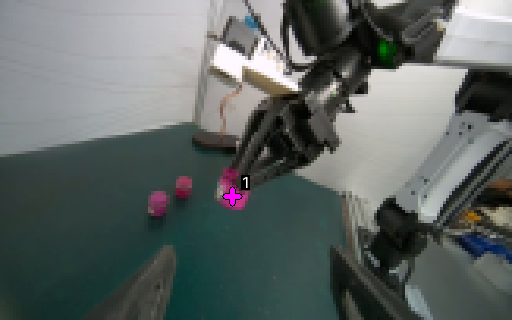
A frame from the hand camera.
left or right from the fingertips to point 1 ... left
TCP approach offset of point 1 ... 83 mm
